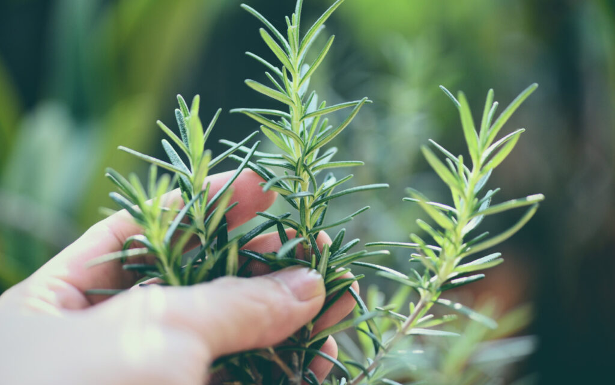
<question>Work out how far the needle-shaped leaf @ [503, 234] is from the rosemary stem @ [394, 338].</question>
<answer>The actual distance between the needle-shaped leaf @ [503, 234] and the rosemary stem @ [394, 338] is close to 6.0 cm.</answer>
<question>Work out how far the surface at [116, 327] is from the rosemary sprig @ [173, 217].</question>
<answer>The actual distance between the surface at [116, 327] and the rosemary sprig @ [173, 217] is close to 4.4 cm.</answer>
<question>Work out how far the surface at [211, 267] is from the surface at [257, 317].</question>
<answer>The actual distance between the surface at [211, 267] and the surface at [257, 317] is close to 2.4 cm.</answer>
<question>What is the depth value of the needle-shaped leaf @ [503, 234]?</question>
<answer>The z-distance from the camera to the needle-shaped leaf @ [503, 234] is 19.5 cm.</answer>
<question>From the camera, how far is the rosemary stem @ [394, 338]?</question>
<answer>The camera's distance to the rosemary stem @ [394, 338] comes out to 23.0 cm.</answer>
<question>Guess how far the rosemary sprig @ [173, 217] is from the lens.</question>
<answer>From the lens, the rosemary sprig @ [173, 217] is about 23.2 cm away.</answer>
<question>Can you tell how far the surface at [211, 267] is from the camera?</question>
<answer>From where the picture was taken, the surface at [211, 267] is about 22.4 cm away.</answer>
